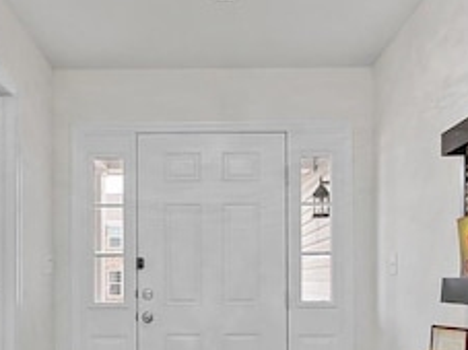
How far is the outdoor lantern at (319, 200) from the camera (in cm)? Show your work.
Opposite edges: (320, 177), (321, 218)
True size ≈ 25.4 cm
Size in the image = √((321 − 320)² + (218 − 177)²) = 41 px
Focal length ≈ 670 px
Depth = focal length × true size / size in the image = 670 × 25.4 / 41 = 415.1 cm
